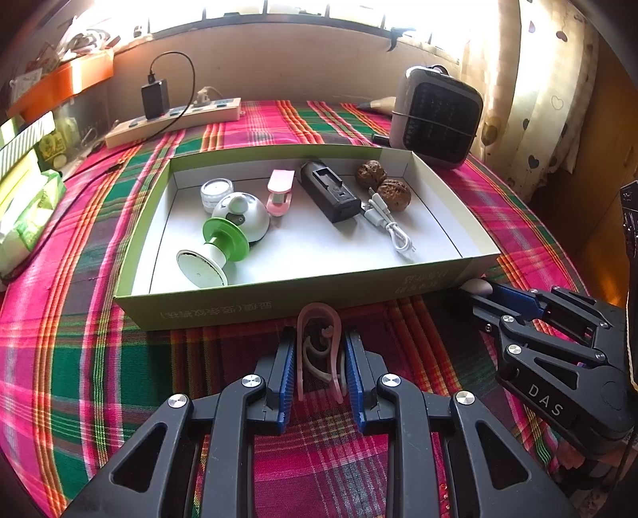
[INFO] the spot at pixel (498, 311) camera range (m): 0.115
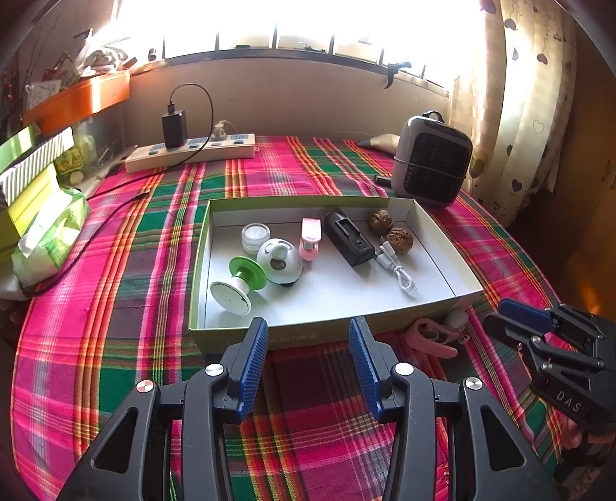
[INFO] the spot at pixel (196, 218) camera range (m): 0.257
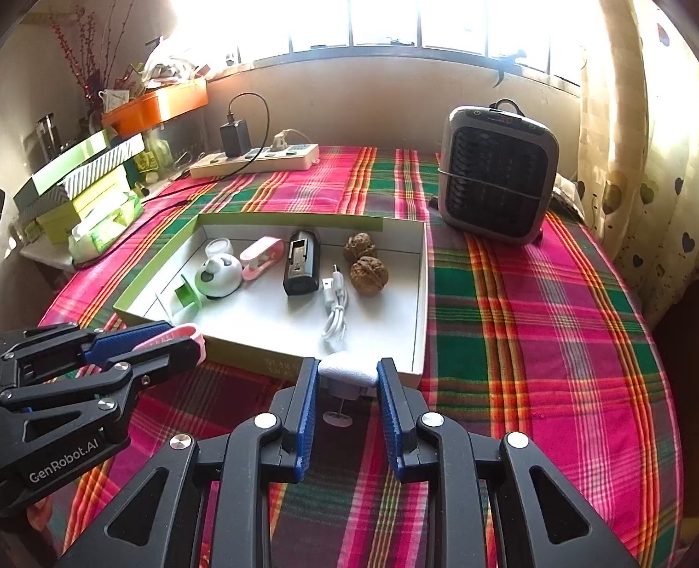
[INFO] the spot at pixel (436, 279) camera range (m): 0.235
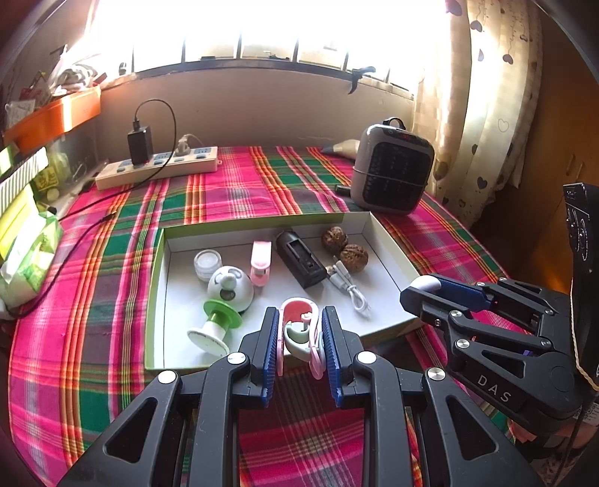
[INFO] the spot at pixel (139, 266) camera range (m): 0.207
